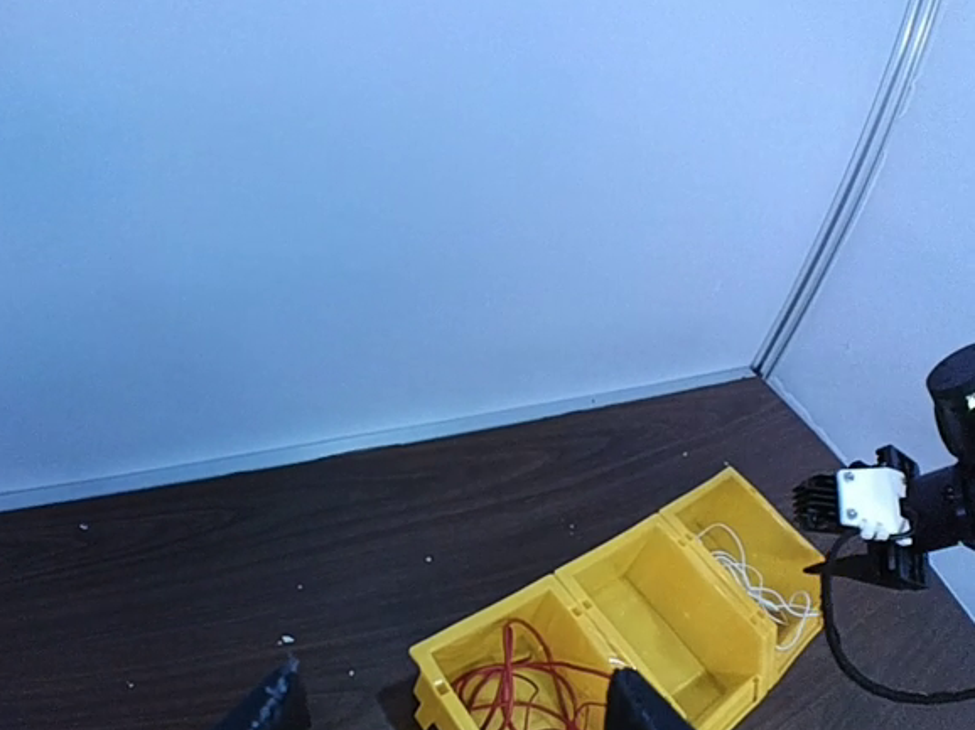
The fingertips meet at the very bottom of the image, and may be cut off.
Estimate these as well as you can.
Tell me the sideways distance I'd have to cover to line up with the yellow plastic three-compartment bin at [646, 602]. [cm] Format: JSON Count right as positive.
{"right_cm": 17}

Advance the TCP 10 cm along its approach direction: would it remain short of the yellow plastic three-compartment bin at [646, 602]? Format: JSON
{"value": true}

